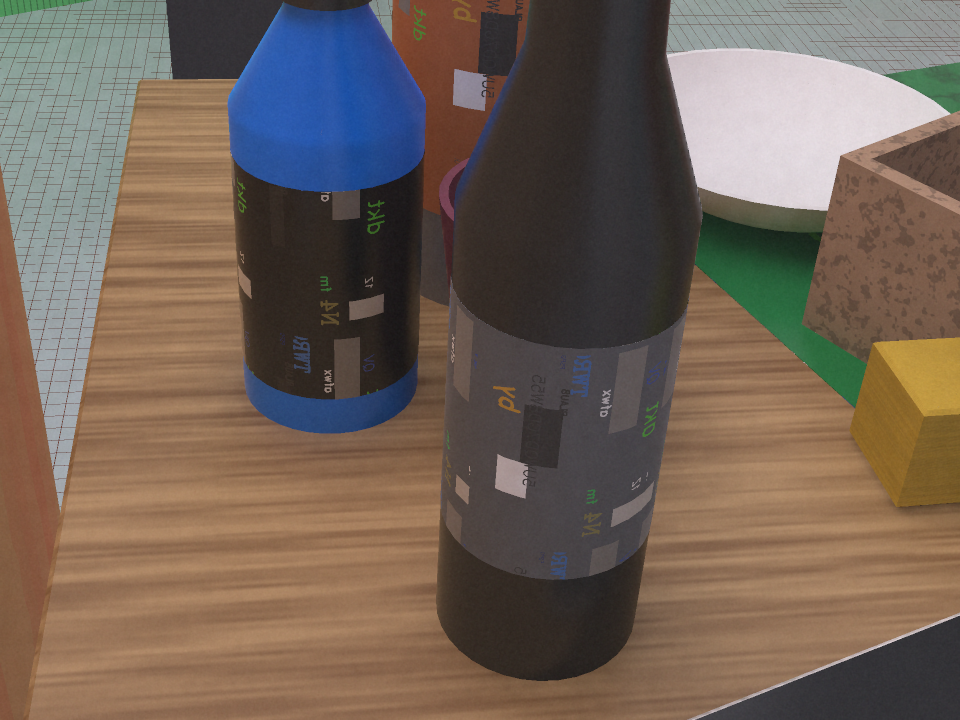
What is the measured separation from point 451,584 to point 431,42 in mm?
203

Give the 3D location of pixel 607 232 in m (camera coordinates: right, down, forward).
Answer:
(0.028, -0.028, 0.299)

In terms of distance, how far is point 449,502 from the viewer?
36.6cm

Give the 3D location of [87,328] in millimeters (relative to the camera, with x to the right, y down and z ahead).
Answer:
(-601, -48, 2055)

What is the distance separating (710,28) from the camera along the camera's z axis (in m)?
3.206

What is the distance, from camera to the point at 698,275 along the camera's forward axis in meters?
0.566

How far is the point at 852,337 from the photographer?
1.705 ft

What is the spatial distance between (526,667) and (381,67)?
18.3cm

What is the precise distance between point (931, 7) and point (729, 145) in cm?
303.2

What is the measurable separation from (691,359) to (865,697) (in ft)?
0.569

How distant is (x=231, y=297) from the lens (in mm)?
533

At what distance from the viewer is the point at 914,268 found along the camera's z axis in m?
0.485

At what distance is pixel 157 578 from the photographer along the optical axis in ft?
1.331

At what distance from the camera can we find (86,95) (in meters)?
2.726

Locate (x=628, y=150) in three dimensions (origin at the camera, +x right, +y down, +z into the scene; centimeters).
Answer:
(3.3, -4.6, 29.5)

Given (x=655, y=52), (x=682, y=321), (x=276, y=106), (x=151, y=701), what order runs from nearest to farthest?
(x=655, y=52)
(x=682, y=321)
(x=151, y=701)
(x=276, y=106)

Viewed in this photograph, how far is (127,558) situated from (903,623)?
23.7cm

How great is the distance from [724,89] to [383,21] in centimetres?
256.4

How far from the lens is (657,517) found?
44.0 centimetres

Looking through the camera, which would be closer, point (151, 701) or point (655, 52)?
point (655, 52)

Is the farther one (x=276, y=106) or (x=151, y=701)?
(x=276, y=106)

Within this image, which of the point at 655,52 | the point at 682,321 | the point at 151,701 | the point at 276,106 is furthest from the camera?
the point at 276,106

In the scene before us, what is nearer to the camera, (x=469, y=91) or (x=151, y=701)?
(x=151, y=701)
